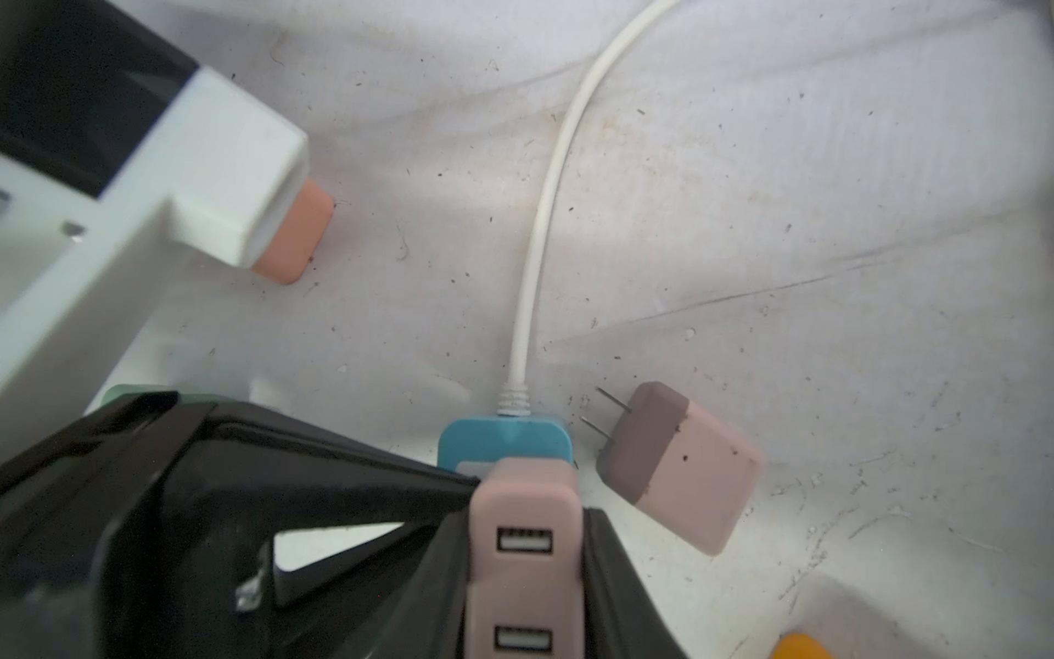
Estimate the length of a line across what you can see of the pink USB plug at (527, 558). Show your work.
True size ≈ 2.4 cm
Edges: (470, 558), (581, 558)
Size in the image = 581 - 470 = 111 px
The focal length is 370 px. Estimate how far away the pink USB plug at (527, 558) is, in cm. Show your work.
Distance = focal length × true size / size in the image = 370 × 2.4 / 111 = 8.0 cm
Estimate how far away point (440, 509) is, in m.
0.10
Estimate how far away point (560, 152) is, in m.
0.18
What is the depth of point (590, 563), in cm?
7.7
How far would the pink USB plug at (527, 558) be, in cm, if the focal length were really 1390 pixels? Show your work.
Distance = focal length × true size / size in the image = 1390 × 2.4 / 111 = 30.1 cm
